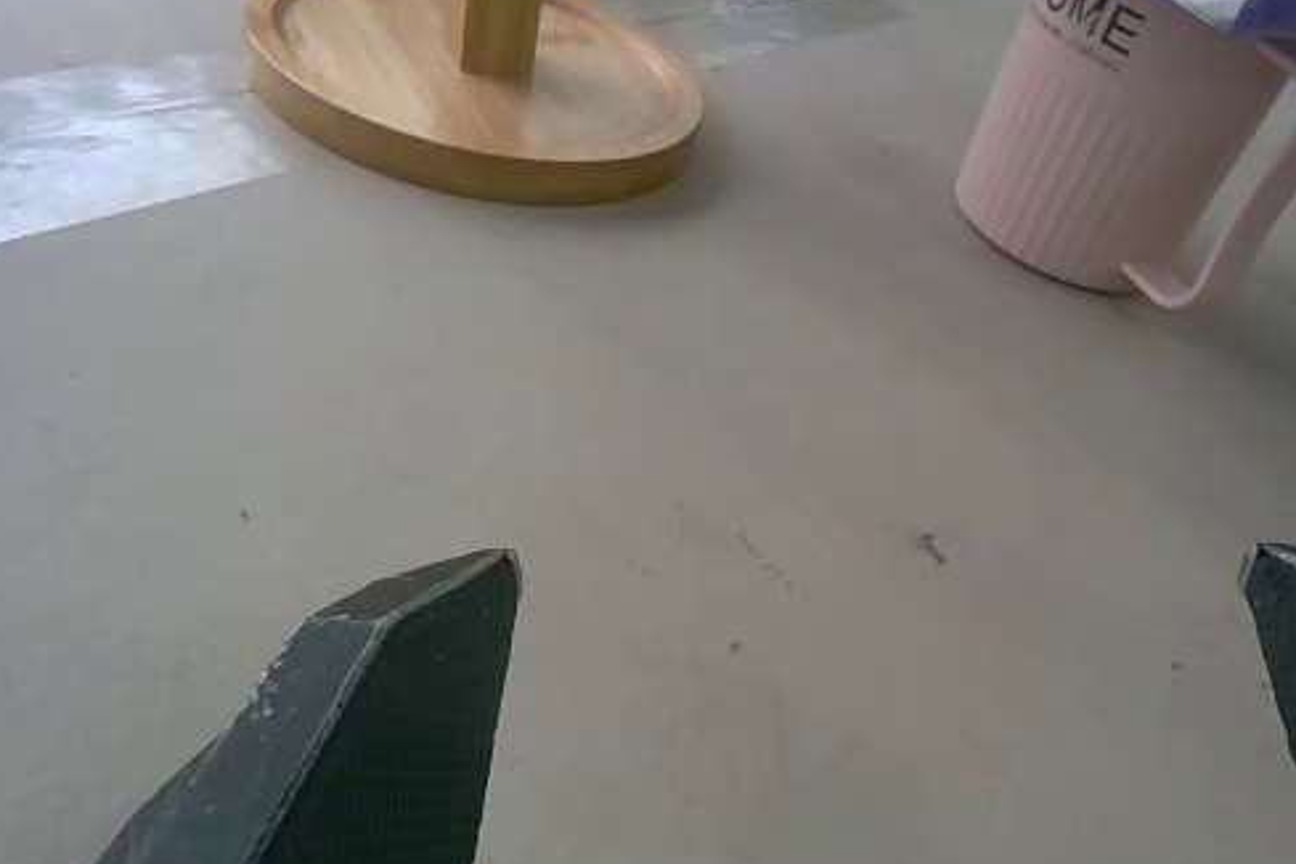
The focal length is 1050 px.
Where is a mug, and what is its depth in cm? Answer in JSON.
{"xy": [1122, 112], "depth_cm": 27.9}
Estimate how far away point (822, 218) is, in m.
0.309
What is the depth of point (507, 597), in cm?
9.7
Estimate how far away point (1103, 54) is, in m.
0.272
